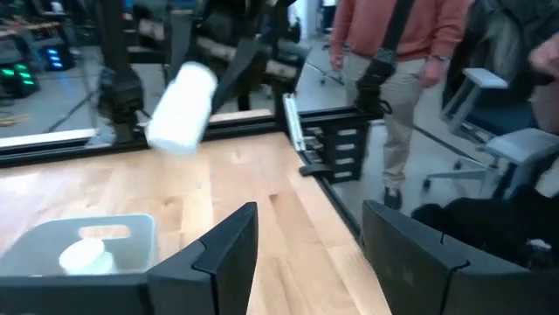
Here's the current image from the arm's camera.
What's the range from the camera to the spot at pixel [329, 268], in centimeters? 34.9 cm
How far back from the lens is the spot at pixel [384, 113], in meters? 0.773 m
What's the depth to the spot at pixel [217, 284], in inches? 2.4 in
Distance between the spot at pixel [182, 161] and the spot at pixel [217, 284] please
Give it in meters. 0.566 m
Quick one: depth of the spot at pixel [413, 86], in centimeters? 148.3 cm
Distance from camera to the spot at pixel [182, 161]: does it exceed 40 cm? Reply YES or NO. YES
